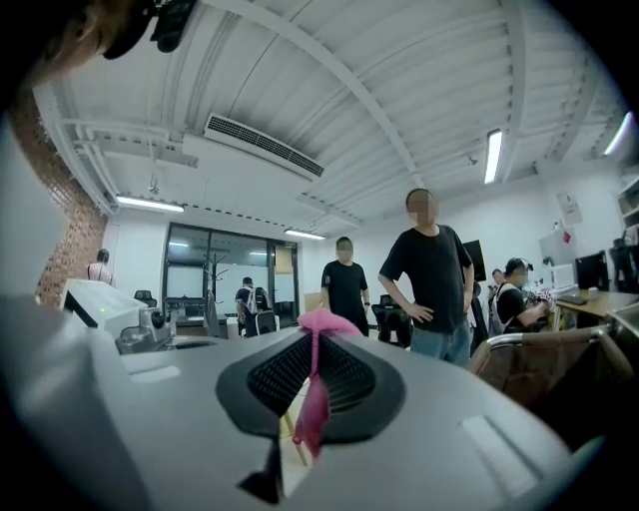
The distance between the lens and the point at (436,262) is 723 millimetres.
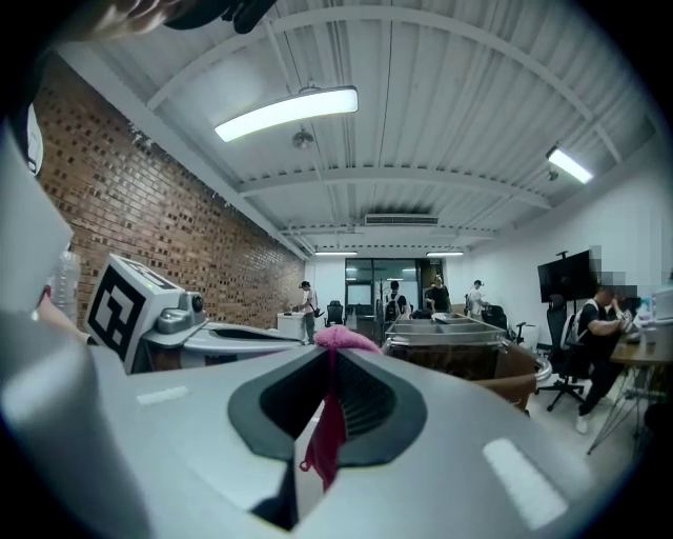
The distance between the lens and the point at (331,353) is 103 millimetres.
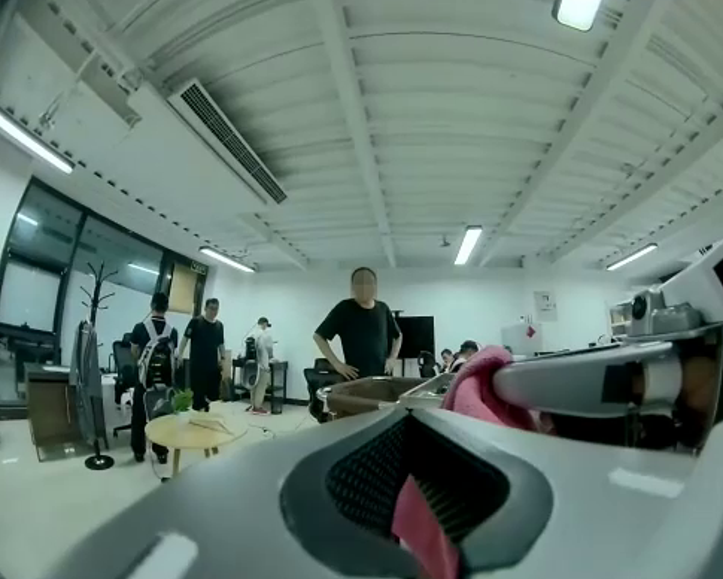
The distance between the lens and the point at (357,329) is 1822 millimetres.
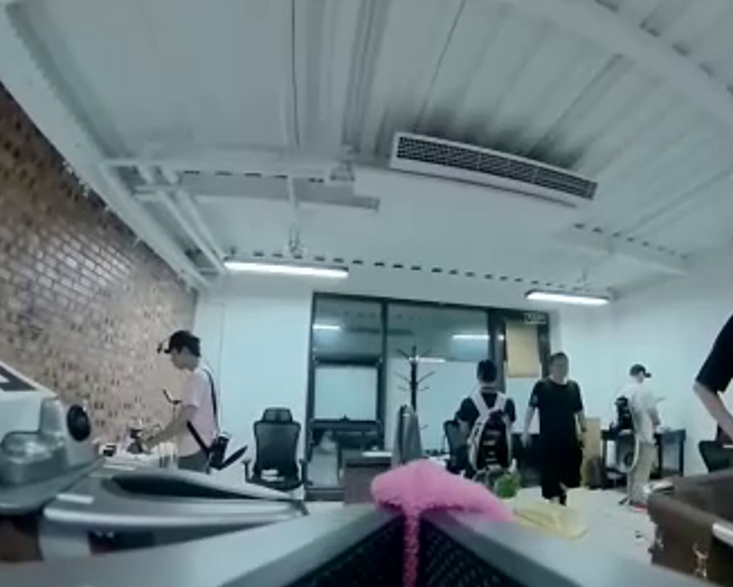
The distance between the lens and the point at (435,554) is 93 millimetres.
